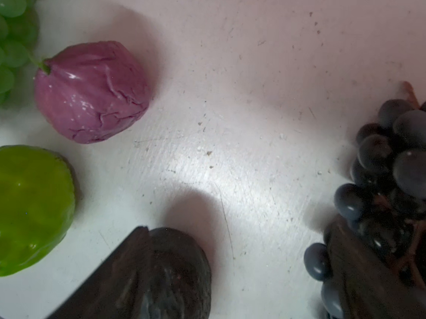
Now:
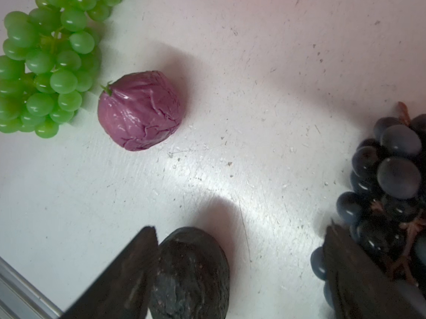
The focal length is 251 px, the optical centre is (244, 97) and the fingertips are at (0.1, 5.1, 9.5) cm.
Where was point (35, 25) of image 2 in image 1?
out of view
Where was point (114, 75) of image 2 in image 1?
[56, 46]
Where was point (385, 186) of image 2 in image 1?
[402, 183]
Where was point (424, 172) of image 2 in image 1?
out of view
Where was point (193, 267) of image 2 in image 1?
[169, 279]
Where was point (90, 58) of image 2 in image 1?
[23, 24]
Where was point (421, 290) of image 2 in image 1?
out of view
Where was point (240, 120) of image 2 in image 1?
[221, 103]
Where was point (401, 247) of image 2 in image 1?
[407, 244]
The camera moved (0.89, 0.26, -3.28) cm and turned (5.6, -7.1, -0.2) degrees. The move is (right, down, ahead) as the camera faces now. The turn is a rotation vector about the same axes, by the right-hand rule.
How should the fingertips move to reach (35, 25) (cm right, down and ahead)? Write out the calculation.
Match in image 1: out of view, so can't triangulate
Depth ≈ 20.3 cm
Right of the camera ≈ -17.0 cm
Down from the camera ≈ -5.4 cm
From the fingertips = (right, down, depth) - fingertips = (-17.0, -5.4, 20.3) - (0.1, 5.1, 9.5) = (-17.1, -10.5, 10.8) cm
Would closing now pinch that exact spot? no
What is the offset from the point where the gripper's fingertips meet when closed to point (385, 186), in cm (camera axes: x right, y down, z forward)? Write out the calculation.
Match in image 1: (402, 183)
Lens distortion: small
With the camera's turn undone = (402, 183) rotated by (-5.6, 7.1, 0.2) degrees = (457, 222)
Parallax in x = 457 - 385 = 72 px
Pixels from centre = 457 - 244 = 213 px
Depth = (focal length × move right - pixels from centre × move ahead) / parallax = (251 × 0.89 - 213 × (-3.28)) / 72 = (223.39 - (-698.64)) / 72 = 922.03 / 72 = 12.8 cm
Right of the camera ≈ 7.2 cm
Down from the camera ≈ 4.3 cm
From the fingertips = (right, down, depth) - fingertips = (7.2, 4.3, 12.8) - (0.1, 5.1, 9.5) = (7.1, -0.8, 3.3) cm
Would closing now pinch that exact spot? no
